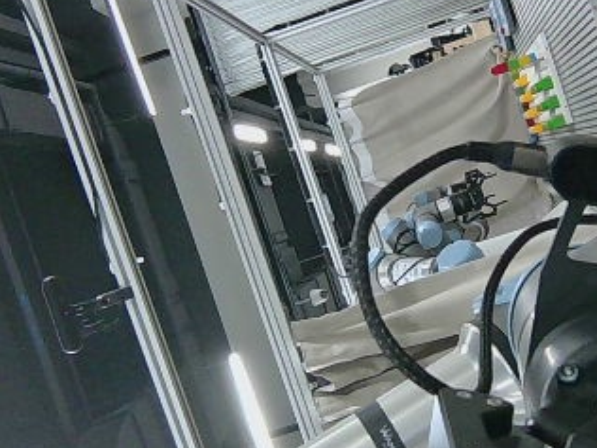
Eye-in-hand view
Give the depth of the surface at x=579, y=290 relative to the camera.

Roughly 31.6 centimeters.

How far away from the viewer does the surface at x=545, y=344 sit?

Looks like 31.9 centimeters.

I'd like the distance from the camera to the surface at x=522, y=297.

Maybe 39.4 centimeters.

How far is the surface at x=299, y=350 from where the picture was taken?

Approximately 211.1 centimeters.

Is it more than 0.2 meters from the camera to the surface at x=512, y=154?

yes

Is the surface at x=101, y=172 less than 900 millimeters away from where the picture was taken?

no

